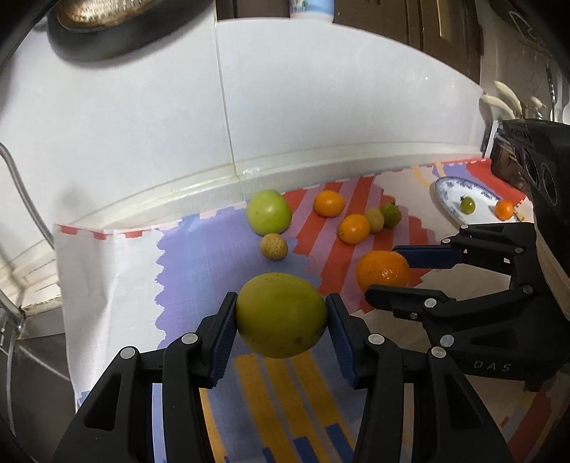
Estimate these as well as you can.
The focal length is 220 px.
Estimate how far from the lens the spot at pixel column 325, row 314 is. Tell me briefly.
Answer:
Somewhere near 10.7 cm.
How far away does the spot at pixel column 265, row 148 sit from the point where this was shot? Tell me briefly.
Answer:
That's 25.7 cm.
In this picture, how far from the camera is the spot at pixel column 129, row 166? Tell me briefly.
Answer:
20.2 cm, roughly.
So how far away from us is the spot at pixel column 133, row 319 in this picture? Tell me briefly.
Answer:
The depth is 16.9 cm.
The spot at pixel column 290, row 139 farther than the spot at pixel column 343, row 223 by? Tell me briefly.
Answer:
Roughly 4.3 cm.
Report the depth value at the spot at pixel column 134, row 288. Tell me briefly.
Answer:
Roughly 19.6 cm.
